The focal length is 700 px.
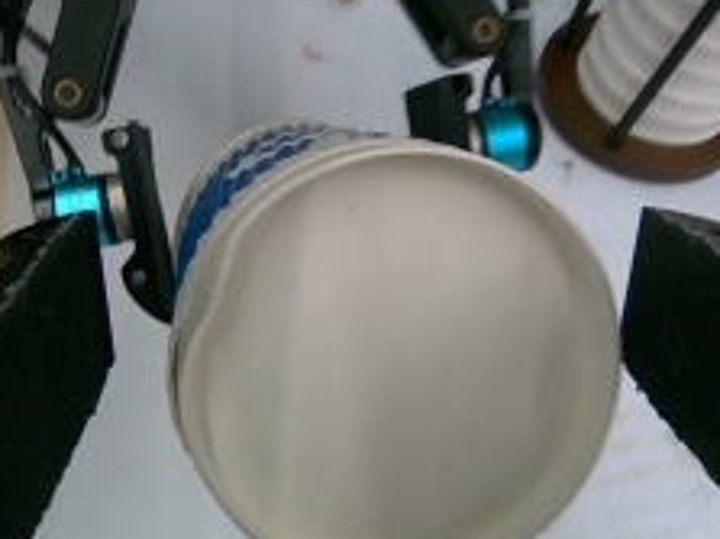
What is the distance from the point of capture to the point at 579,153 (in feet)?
1.14

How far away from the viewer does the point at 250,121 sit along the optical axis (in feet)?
1.08

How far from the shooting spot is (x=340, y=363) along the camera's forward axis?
9.7cm

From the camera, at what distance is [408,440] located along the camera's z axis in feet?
0.33

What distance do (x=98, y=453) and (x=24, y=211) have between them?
11.3 centimetres

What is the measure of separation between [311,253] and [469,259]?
22mm

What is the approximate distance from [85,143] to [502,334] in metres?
0.26

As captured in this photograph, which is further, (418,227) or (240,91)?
(240,91)

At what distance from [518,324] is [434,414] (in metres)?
0.02

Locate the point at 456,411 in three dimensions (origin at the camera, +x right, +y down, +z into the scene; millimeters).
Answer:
(14, 20, 101)

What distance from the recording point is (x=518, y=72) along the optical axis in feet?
0.50

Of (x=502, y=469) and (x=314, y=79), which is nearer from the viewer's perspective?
(x=502, y=469)

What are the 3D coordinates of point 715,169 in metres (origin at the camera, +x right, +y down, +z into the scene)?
(0.170, -0.048, 0.350)

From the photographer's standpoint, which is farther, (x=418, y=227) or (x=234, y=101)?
(x=234, y=101)

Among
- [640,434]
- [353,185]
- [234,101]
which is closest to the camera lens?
[353,185]

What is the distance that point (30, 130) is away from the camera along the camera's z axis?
13.0 centimetres

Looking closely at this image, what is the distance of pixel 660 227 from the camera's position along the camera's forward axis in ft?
0.34

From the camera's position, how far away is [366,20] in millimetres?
372

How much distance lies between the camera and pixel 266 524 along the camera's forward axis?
96mm

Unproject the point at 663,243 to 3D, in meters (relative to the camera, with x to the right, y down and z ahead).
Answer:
(0.043, -0.004, 0.102)

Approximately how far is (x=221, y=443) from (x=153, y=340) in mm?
186

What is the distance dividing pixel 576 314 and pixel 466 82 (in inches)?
2.74

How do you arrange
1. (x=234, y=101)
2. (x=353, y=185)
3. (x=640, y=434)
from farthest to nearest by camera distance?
1. (x=234, y=101)
2. (x=640, y=434)
3. (x=353, y=185)
